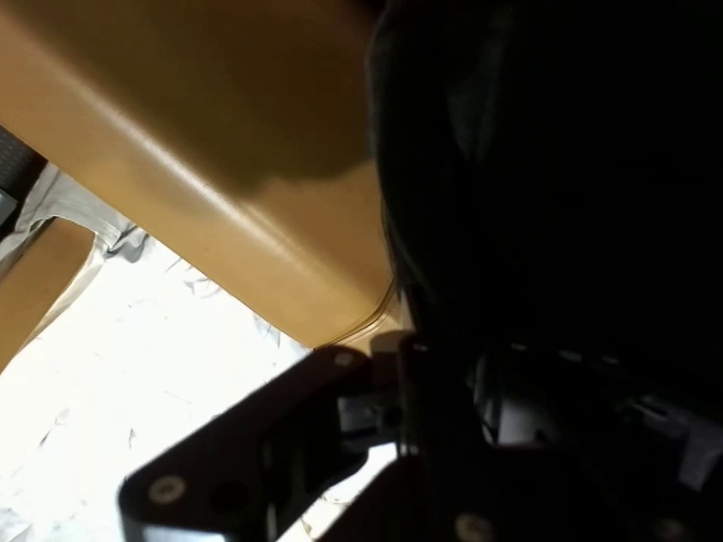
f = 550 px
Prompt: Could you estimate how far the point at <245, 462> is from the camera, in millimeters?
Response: It's roughly 90 millimeters from the lens.

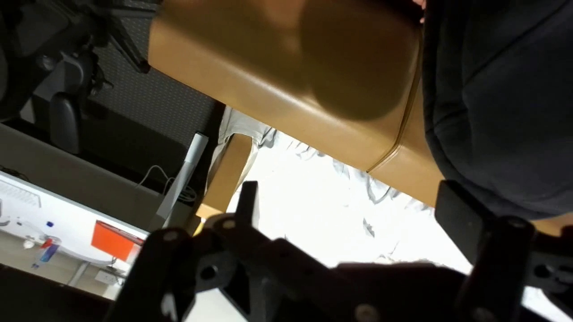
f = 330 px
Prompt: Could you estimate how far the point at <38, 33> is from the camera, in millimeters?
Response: It's roughly 1011 millimeters from the lens.

